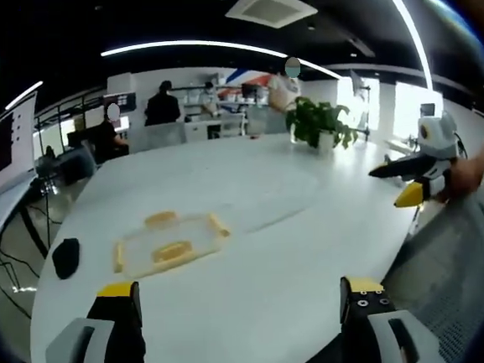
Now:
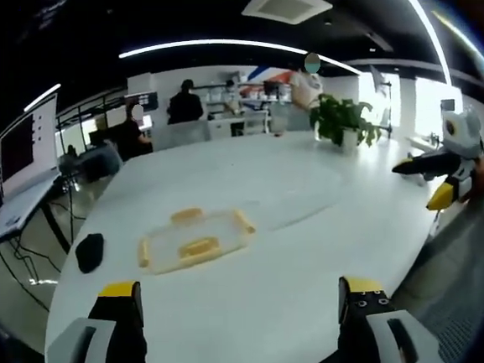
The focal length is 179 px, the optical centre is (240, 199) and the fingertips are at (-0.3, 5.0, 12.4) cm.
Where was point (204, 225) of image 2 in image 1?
[178, 228]
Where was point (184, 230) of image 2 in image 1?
[159, 234]
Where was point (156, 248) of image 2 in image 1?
[131, 252]
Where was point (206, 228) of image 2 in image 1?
[180, 232]
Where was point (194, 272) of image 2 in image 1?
[168, 276]
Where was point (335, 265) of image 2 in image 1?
[312, 267]
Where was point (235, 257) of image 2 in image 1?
[209, 261]
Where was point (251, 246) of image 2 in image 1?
[225, 249]
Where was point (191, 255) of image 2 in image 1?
[165, 260]
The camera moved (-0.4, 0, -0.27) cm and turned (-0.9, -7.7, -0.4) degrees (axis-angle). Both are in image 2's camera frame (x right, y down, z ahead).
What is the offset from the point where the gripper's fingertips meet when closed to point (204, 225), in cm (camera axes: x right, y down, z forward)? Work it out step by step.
Match in image 1: (178, 228)
Lens distortion: small
Without the rotation = (178, 228) rotated by (0.9, 7.7, 0.4) degrees = (204, 224)
Disparity in y = 224 − 225 = -1 px, too small to triangulate
Estimated depth ≈ 33.3 cm
Right of the camera = (x − centre x) × depth ÷ focal length = (204 − 240) × 33.3 ÷ 179 = -6.7 cm
Down from the camera = (y − centre y) × depth ÷ focal length = (225 − 199) × 33.3 ÷ 179 = 4.8 cm
Offset = (right, down, depth) − fingertips = (-6.7, 4.8, 33.3) − (-0.3, 5.0, 12.4) = (-6.4, -0.2, 20.9) cm
Between the fingers? no
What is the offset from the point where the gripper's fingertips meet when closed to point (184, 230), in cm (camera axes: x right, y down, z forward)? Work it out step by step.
Match in image 1: (159, 234)
Lens distortion: small
Without the rotation = (159, 234) rotated by (0.9, 7.7, 0.4) degrees = (186, 229)
Disparity in x = 186 − 184 = 2 px, too small to triangulate
Estimated depth ≈ 32.0 cm
Right of the camera ≈ -10.3 cm
Down from the camera ≈ 6.0 cm
Offset = (right, down, depth) − fingertips = (-10.3, 6.0, 32.0) − (-0.3, 5.0, 12.4) = (-10.0, 1.0, 19.6) cm
Between the fingers? no
